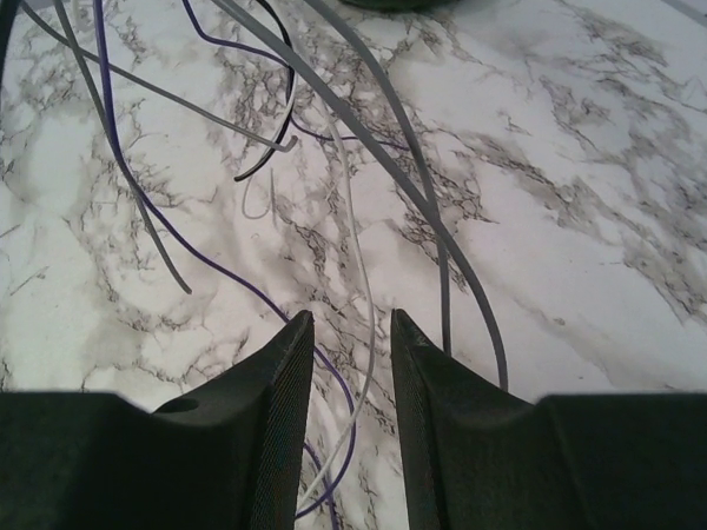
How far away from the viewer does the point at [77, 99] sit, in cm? roughly 43.8 centimeters
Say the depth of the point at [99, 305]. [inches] roughly 11.9 inches
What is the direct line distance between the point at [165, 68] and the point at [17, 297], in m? roughly 0.258 meters
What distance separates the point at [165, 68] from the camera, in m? roughly 0.451 meters
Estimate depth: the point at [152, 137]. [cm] roughly 39.5 centimeters
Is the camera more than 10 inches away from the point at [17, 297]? yes
